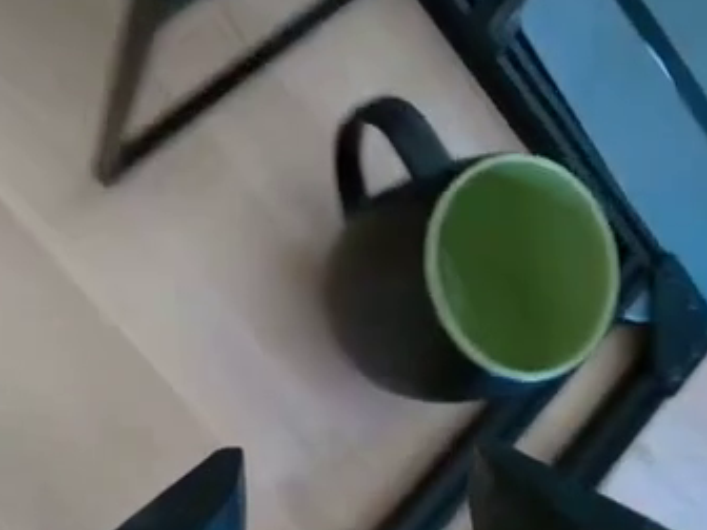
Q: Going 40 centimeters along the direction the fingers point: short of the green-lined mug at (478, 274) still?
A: No.
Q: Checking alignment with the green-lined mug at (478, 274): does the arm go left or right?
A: Right.
